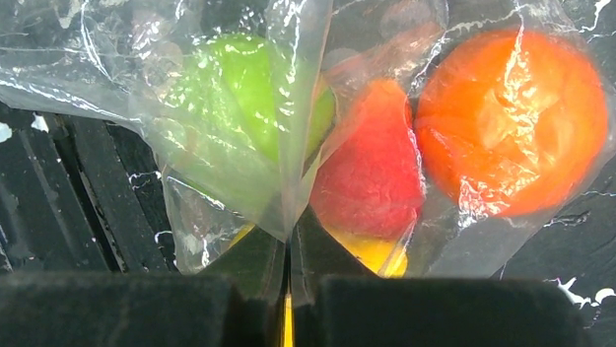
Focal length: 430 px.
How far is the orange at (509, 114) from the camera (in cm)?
18.0
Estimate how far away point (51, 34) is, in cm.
23.1
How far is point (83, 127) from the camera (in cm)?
25.8
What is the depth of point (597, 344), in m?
0.23
